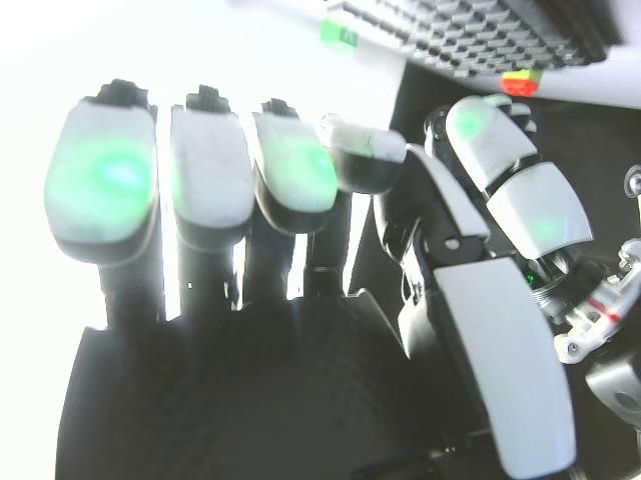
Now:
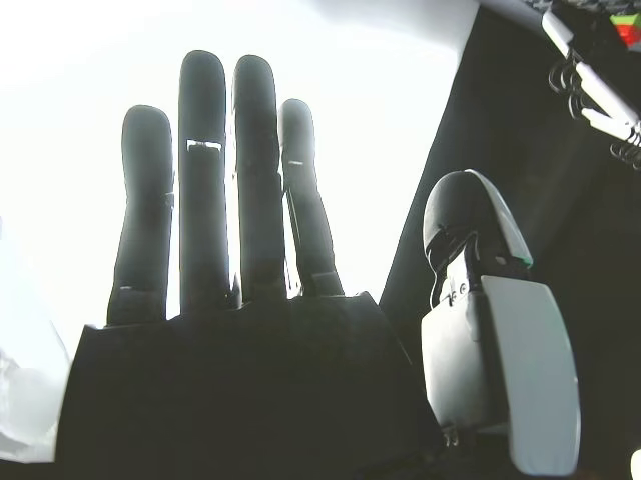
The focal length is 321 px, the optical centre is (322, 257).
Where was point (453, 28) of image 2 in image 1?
[389, 64]
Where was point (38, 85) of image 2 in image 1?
out of view
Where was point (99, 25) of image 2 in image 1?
[39, 59]
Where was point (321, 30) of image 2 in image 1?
[262, 65]
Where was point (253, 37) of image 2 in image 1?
[196, 71]
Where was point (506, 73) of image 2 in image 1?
[441, 104]
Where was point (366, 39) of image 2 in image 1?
[306, 74]
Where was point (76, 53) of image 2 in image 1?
[15, 85]
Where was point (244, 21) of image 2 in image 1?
[187, 56]
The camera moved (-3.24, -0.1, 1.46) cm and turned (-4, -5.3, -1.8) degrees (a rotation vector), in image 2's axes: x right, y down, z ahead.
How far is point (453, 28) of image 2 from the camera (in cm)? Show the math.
Match in image 1: (389, 64)
Lens distortion: too large to triangulate
Depth by eye: about 49.0 cm
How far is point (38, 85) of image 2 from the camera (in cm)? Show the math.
Match in image 1: out of view, so can't triangulate
Depth by eye: about 31.7 cm
